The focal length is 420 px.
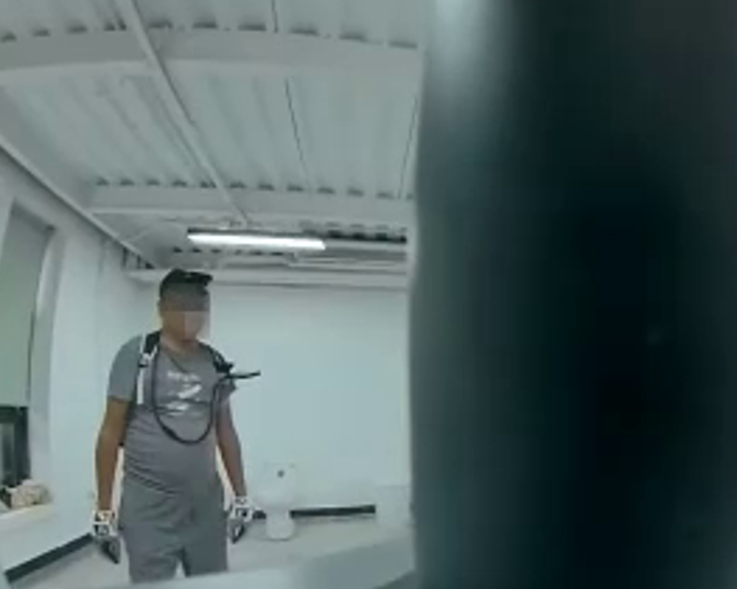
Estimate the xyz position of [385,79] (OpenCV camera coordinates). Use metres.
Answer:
(0.023, -0.987, 1.928)

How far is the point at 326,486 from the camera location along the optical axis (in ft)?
14.53

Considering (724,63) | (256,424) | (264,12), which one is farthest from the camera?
(256,424)

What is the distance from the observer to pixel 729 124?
1.17 inches

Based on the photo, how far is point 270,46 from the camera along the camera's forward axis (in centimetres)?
191.5

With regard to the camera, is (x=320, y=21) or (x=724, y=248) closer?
(x=724, y=248)

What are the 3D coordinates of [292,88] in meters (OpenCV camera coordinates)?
(-0.463, -1.094, 2.333)

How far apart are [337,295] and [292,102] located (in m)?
2.60

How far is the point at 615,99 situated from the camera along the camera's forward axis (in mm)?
34

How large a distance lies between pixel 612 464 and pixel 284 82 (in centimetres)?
258.2

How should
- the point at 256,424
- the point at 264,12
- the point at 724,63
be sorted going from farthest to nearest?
the point at 256,424, the point at 264,12, the point at 724,63

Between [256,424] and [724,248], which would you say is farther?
[256,424]

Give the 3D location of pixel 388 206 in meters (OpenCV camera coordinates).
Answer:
(0.138, -0.713, 3.522)

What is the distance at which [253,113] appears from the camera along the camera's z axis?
2.61 metres

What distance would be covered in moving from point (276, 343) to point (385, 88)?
122.45 inches

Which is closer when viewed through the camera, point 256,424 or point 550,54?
point 550,54

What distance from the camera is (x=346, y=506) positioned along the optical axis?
4387 mm

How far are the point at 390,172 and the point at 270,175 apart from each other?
2.991ft

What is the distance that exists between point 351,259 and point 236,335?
1.47m

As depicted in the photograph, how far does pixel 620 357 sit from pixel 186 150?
11.230 ft

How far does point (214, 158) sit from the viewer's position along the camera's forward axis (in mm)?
3151

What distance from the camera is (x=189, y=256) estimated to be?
16.544 ft

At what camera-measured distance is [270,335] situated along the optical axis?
186.48 inches
